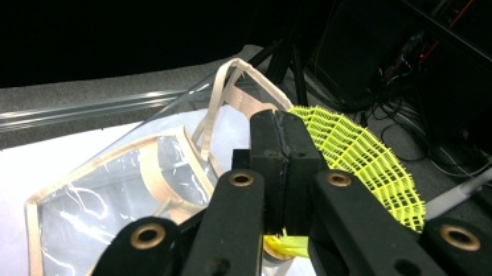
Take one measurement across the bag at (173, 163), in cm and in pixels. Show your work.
Physical size ≈ 33.3 cm
Edges: (31, 261), (279, 91)
Apparent size = sqrt((279 - 31)^2 + (261 - 91)^2) = 301 px
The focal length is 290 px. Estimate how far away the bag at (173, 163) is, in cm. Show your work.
Depth = focal length * physical size / apparent size = 290 * 33.3 / 301 = 32.1 cm
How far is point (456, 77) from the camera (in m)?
1.467
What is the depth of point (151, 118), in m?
0.355
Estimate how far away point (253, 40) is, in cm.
161.5
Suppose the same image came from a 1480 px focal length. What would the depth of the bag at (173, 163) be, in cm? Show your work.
Depth = focal length * physical size / apparent size = 1480 * 33.3 / 301 = 163.7 cm
